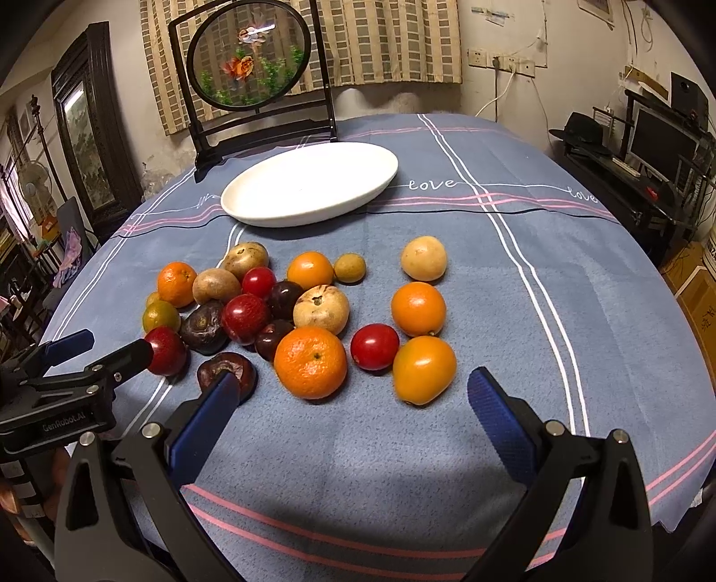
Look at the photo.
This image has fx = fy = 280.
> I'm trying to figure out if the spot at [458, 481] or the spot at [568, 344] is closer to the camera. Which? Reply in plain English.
The spot at [458, 481] is closer to the camera.
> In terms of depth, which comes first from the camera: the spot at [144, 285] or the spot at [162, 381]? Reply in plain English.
It looks like the spot at [162, 381] is nearer.
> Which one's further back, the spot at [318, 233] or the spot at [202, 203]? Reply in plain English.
The spot at [202, 203] lies farther out.
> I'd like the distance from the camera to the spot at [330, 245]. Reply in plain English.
The spot at [330, 245] sits about 281 mm away.
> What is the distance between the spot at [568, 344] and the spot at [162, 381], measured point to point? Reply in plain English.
Best guess: 326 mm.
